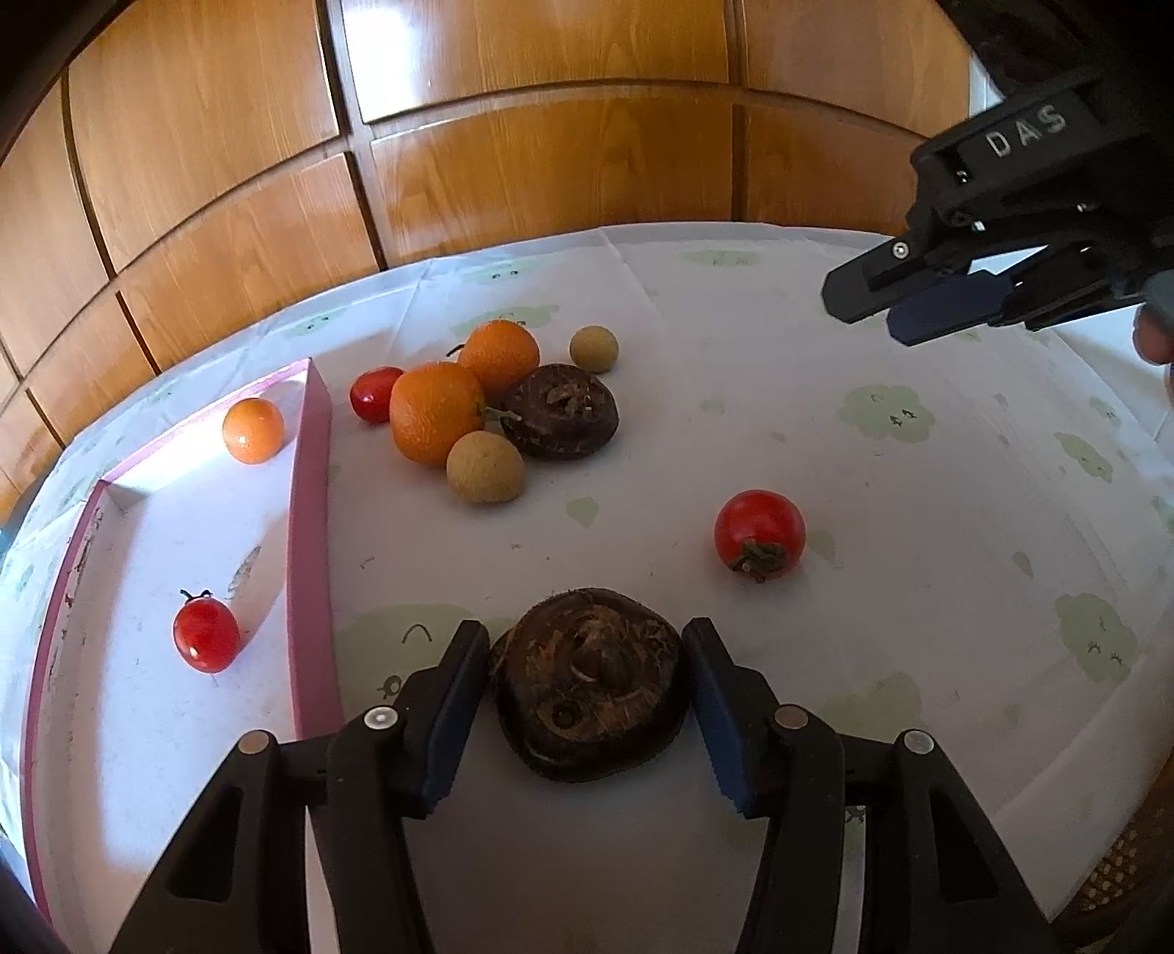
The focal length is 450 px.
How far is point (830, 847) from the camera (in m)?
0.042
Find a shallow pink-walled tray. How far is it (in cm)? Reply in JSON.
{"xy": [312, 514], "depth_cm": 14.4}
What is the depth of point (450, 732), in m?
0.077
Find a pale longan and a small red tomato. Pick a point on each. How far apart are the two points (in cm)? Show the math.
Pale longan: pixel (484, 466), depth ≈ 14.8 cm
Small red tomato: pixel (207, 635), depth ≈ 10.4 cm
Difference in the image plane ≈ 10.5 cm
Depth difference = 14.8 - 10.4 = 4.4 cm
Distance = √(difference in the image plane² + depth difference²) = √(10.5² + 4.4²) = 11.4 cm
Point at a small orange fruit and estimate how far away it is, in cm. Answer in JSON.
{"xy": [253, 429], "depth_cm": 17.1}
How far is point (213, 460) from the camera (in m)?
0.195
